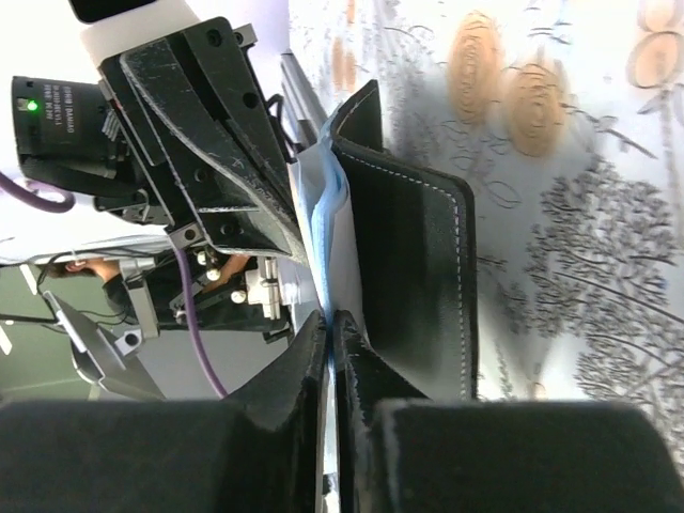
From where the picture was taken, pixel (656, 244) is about 10.3 centimeters away.
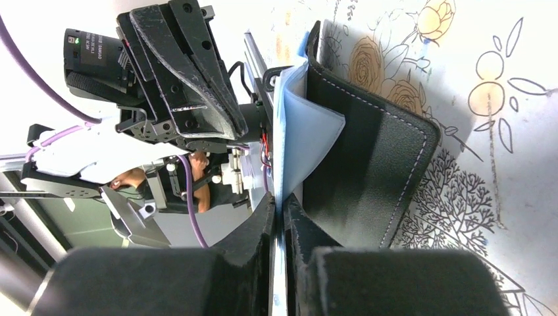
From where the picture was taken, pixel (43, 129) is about 44.3 centimeters away.
